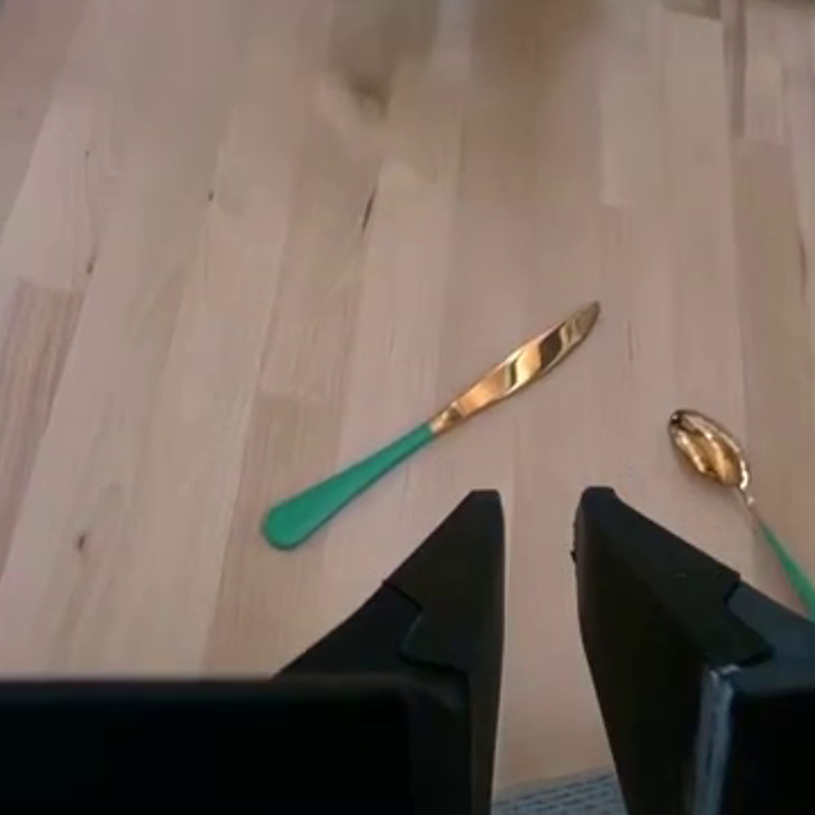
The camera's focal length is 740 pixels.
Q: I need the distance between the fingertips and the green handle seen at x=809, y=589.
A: 35.9 cm, roughly.
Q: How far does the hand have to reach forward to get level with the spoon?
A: The spoon: 29.3 cm.
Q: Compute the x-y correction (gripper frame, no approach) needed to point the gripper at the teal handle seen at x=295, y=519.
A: The gripper should go 9.6 cm to the left and 12.4 cm down.
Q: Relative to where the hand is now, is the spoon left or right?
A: Going by the photo, right.
